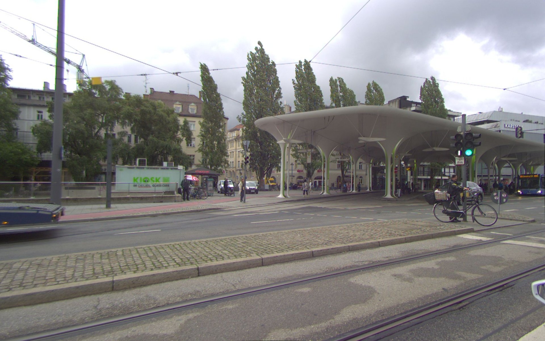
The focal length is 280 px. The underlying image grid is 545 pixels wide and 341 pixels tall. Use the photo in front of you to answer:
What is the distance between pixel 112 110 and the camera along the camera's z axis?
44796mm

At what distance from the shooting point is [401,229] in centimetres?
732

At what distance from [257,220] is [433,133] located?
32.9 m

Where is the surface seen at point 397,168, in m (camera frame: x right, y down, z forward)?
(16.58, -0.52, 37.64)

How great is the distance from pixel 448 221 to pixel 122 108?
1806 inches

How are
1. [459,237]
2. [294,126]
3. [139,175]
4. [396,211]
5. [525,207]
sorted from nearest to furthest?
[459,237] → [396,211] → [525,207] → [294,126] → [139,175]

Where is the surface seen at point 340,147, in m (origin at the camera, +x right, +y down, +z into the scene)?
(10.36, -3.82, 43.72)

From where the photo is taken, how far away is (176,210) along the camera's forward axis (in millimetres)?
12884

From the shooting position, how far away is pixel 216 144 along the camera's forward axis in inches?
2116

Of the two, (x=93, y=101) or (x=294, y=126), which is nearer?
(x=294, y=126)

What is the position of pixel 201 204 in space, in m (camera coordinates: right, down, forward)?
(-3.90, 1.65, 15.04)

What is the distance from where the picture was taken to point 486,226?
9.00 meters

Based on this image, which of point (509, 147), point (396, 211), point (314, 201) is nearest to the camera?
point (396, 211)

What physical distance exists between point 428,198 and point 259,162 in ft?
147

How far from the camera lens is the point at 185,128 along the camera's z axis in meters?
46.3

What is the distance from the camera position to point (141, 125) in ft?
150

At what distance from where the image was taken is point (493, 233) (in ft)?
25.5

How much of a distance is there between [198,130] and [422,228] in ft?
192

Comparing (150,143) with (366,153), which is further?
(366,153)

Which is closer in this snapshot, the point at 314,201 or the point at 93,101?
the point at 314,201

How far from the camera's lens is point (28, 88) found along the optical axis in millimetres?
51948

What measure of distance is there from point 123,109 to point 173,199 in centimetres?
2975

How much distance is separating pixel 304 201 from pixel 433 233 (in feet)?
43.7
